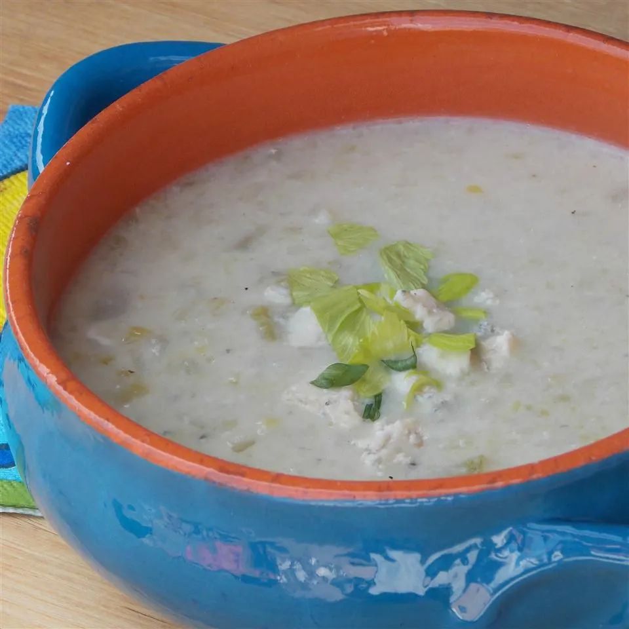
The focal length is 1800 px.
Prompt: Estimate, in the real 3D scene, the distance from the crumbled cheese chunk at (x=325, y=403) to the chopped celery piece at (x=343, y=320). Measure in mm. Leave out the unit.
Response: 22

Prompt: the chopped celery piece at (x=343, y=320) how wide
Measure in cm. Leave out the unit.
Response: 1.0

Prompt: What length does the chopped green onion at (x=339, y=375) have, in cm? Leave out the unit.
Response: 1.1

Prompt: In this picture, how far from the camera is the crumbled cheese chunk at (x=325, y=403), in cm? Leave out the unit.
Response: 33.9

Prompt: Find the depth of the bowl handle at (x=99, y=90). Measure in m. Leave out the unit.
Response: 0.393

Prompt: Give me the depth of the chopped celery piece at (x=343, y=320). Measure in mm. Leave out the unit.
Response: 354

